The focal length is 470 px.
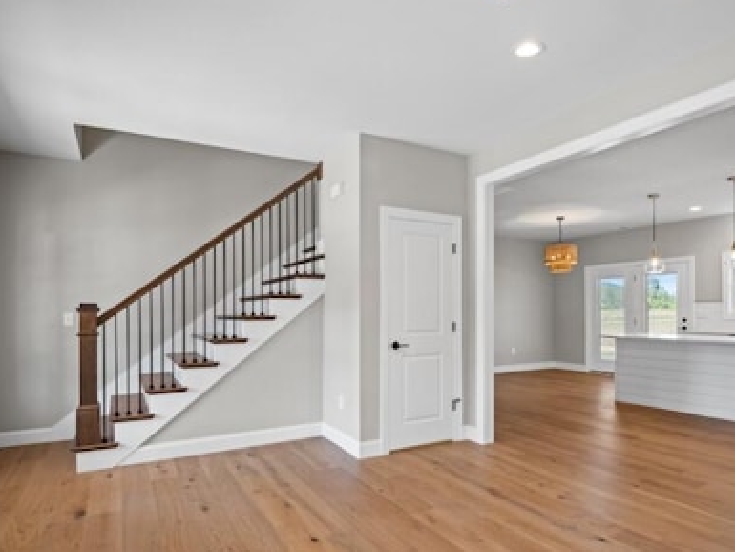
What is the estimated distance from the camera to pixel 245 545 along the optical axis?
82.2 inches

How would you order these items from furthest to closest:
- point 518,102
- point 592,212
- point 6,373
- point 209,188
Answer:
point 592,212 > point 209,188 > point 6,373 > point 518,102

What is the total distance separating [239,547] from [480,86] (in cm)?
291

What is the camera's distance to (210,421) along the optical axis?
3733 millimetres

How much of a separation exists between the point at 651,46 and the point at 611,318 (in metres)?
6.88

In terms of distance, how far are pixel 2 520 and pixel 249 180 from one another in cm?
369

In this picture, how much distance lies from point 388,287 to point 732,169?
388 centimetres

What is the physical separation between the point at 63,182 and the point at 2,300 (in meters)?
1.16

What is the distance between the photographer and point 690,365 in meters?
4.97

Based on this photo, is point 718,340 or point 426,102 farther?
point 718,340

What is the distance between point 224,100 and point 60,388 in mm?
2983

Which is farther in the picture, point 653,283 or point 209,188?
point 653,283

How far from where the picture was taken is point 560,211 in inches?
268

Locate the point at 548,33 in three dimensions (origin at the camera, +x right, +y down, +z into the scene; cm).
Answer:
(91, -117, 253)

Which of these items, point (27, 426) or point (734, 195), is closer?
point (27, 426)

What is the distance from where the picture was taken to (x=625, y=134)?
9.80ft

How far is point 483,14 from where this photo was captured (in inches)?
93.3

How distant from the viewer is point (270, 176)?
17.7ft

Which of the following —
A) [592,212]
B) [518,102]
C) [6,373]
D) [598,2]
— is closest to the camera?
[598,2]

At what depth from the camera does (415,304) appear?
3912mm

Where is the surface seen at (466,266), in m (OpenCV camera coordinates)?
(0.89, -0.05, 4.20)

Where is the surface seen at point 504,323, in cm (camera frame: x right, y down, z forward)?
(267, 97, 895)

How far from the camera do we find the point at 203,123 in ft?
12.1
